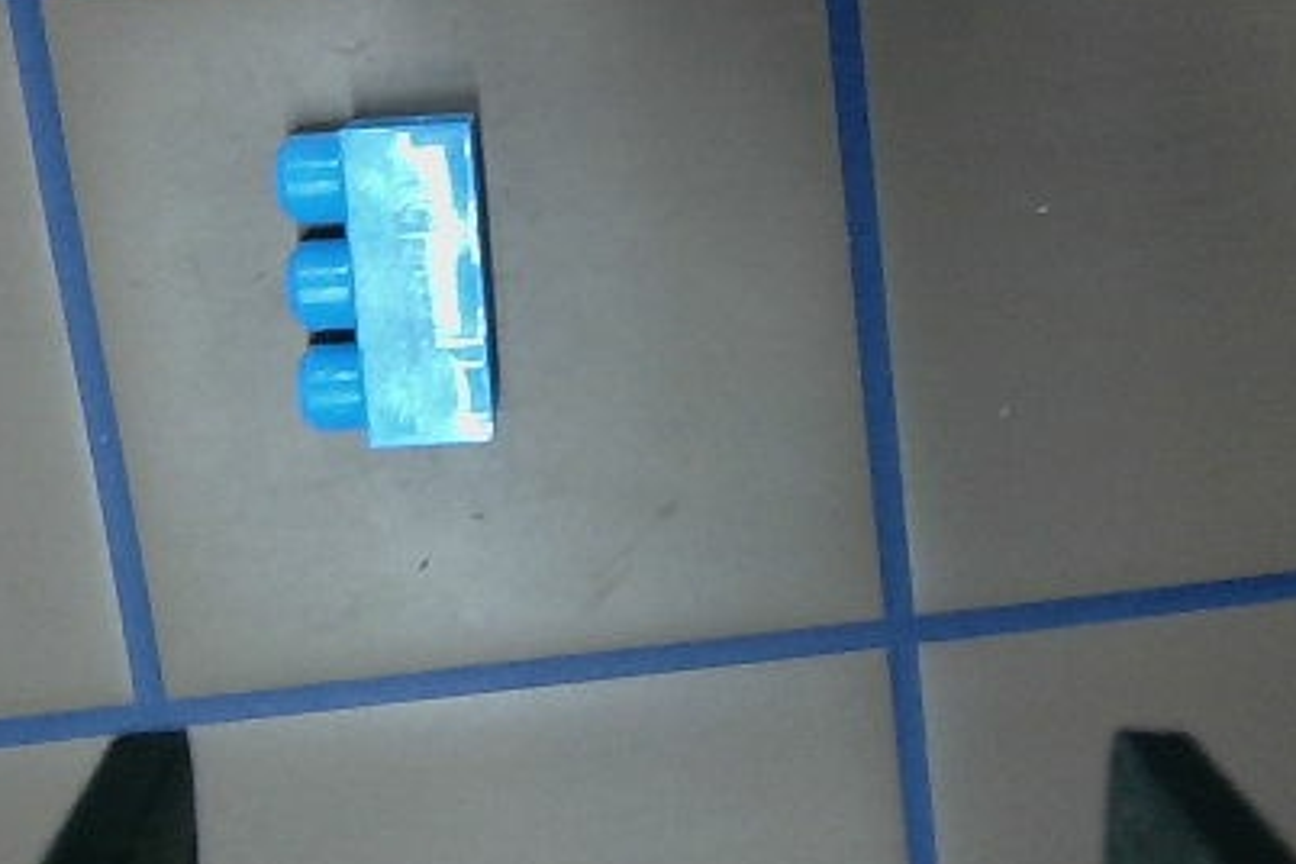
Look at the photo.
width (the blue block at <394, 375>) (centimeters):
6
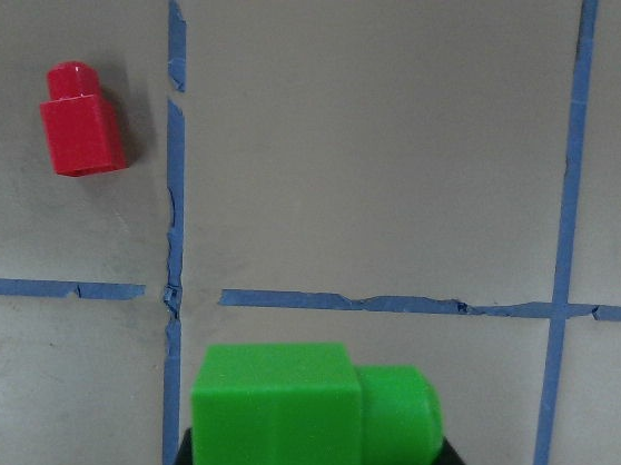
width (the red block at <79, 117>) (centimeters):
4
